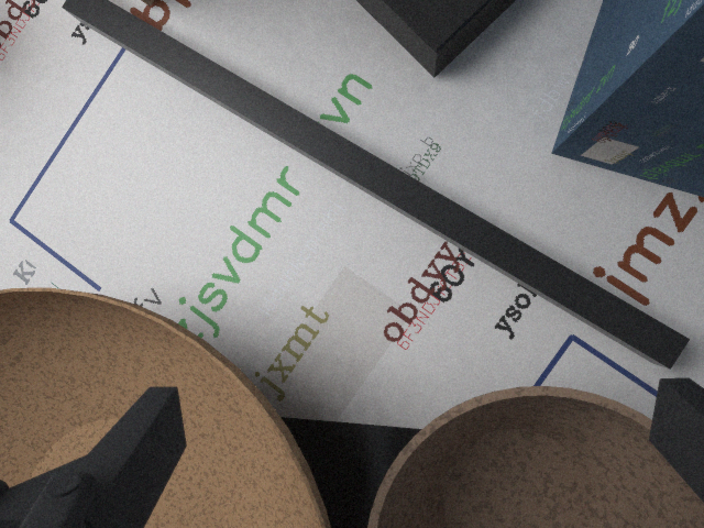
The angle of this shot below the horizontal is 82 deg.
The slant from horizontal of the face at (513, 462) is 0 deg.
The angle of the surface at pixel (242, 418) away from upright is 55 deg.
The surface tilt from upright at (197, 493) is 90 deg.
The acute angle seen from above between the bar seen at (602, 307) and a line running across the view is 32 deg.
